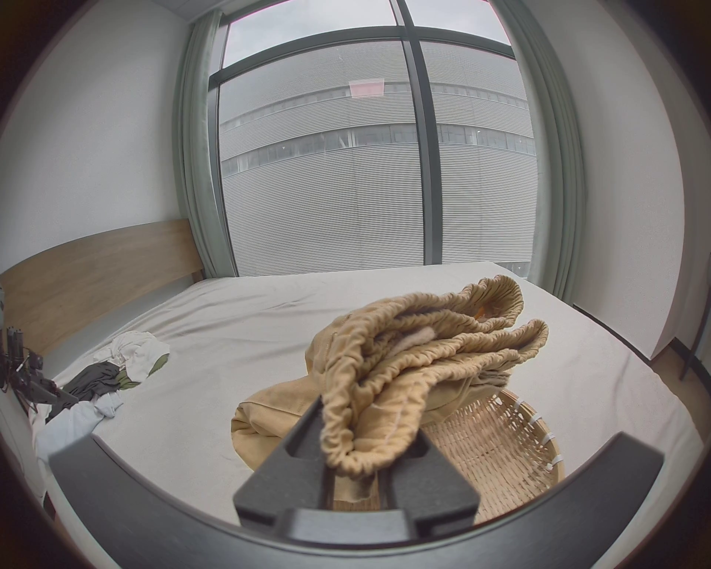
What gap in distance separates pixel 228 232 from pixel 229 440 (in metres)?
1.372

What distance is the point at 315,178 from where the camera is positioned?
1.065 meters

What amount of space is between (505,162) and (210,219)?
1.887 m

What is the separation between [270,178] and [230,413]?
1265 millimetres

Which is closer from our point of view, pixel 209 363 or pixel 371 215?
pixel 209 363

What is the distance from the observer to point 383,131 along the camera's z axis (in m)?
0.947

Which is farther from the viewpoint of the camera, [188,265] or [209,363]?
[188,265]

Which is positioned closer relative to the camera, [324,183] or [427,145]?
[427,145]

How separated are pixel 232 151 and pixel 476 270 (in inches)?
67.76

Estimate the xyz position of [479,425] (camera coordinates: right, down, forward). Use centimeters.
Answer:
(17.3, 19.6, 19.9)

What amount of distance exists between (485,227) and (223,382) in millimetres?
1358

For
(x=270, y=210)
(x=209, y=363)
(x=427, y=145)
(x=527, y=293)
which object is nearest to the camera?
(x=209, y=363)

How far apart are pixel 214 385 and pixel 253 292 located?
1.988ft

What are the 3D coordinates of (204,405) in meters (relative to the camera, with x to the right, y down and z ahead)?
(-0.295, 0.235, 0.276)

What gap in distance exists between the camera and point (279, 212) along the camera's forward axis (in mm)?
1144

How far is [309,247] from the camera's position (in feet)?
3.932

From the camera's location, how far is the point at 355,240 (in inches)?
45.94

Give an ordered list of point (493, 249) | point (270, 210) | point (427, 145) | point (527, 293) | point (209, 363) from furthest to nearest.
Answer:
point (270, 210) → point (493, 249) → point (427, 145) → point (527, 293) → point (209, 363)

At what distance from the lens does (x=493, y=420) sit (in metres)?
0.191

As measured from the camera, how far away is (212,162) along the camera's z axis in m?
0.989

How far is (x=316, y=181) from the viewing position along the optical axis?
1.070m

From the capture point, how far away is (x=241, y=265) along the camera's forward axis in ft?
4.175

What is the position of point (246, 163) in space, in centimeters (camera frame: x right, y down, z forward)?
(-72.9, -82.0, 105.1)
